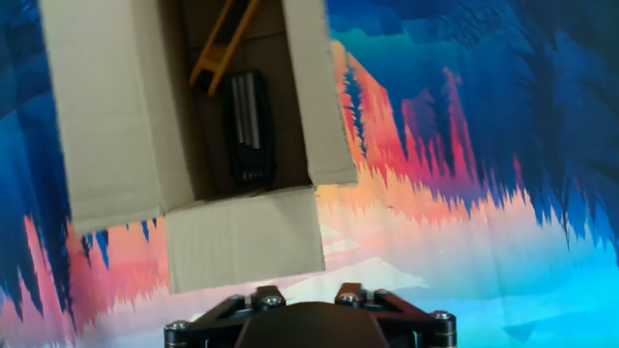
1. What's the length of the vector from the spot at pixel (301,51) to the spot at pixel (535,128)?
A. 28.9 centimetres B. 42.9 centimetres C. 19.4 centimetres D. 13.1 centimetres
A. 28.9 centimetres
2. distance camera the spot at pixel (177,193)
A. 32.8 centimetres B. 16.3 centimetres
A. 32.8 centimetres
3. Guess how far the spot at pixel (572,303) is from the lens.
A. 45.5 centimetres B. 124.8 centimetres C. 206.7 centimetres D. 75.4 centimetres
A. 45.5 centimetres
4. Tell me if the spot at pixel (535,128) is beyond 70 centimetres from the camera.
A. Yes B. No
B. No
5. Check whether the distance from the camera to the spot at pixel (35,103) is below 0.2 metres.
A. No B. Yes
A. No
